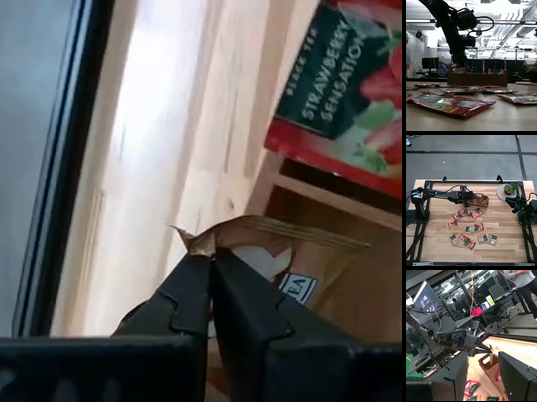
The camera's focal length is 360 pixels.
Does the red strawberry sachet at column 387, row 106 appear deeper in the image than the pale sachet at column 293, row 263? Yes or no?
yes
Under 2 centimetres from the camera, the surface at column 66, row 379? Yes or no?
no
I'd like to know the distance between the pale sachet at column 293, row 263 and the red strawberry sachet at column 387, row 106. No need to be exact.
7 centimetres
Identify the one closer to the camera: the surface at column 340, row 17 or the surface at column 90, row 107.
the surface at column 340, row 17
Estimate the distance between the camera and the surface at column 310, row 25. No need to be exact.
13 centimetres
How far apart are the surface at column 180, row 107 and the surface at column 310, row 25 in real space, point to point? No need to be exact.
11 centimetres
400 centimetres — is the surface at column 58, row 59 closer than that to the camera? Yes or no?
yes
